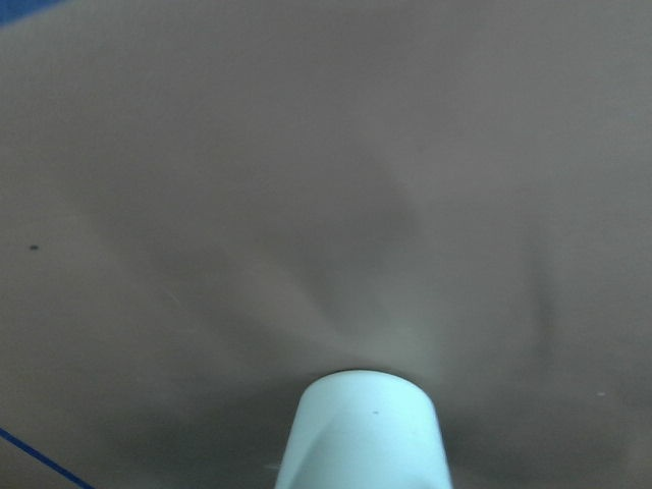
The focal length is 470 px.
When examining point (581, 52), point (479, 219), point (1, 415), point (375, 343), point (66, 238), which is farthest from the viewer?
point (1, 415)

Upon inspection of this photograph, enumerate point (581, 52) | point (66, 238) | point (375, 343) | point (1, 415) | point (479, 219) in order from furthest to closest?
1. point (1, 415)
2. point (375, 343)
3. point (66, 238)
4. point (479, 219)
5. point (581, 52)

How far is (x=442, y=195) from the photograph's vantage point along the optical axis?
0.430 ft

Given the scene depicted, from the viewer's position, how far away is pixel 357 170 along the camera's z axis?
128 millimetres

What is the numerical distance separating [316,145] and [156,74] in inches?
1.68

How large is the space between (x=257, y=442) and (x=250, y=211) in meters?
0.157

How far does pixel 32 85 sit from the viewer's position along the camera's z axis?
0.121 metres

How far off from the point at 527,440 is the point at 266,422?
12.3cm

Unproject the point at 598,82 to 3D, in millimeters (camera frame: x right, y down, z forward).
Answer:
(61, -37, 106)

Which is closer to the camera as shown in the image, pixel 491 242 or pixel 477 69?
pixel 477 69

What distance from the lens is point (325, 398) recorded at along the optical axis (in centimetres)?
18.4

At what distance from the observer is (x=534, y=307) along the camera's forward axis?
0.158 metres

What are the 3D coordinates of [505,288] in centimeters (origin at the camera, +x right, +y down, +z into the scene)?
(5.8, 1.3, 15.3)

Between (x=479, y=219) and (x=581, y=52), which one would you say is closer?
(x=581, y=52)

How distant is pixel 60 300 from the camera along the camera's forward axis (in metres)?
0.181

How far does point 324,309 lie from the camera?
16.9 cm

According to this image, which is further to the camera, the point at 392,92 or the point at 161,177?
the point at 161,177

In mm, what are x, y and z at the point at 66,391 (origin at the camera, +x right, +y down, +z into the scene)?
(-127, 71, 231)

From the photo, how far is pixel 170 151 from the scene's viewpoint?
0.130 meters

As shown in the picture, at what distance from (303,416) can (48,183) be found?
0.395 ft

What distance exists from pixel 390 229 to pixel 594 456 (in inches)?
6.70

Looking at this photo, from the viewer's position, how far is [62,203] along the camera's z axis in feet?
0.484

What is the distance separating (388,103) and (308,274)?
0.214ft
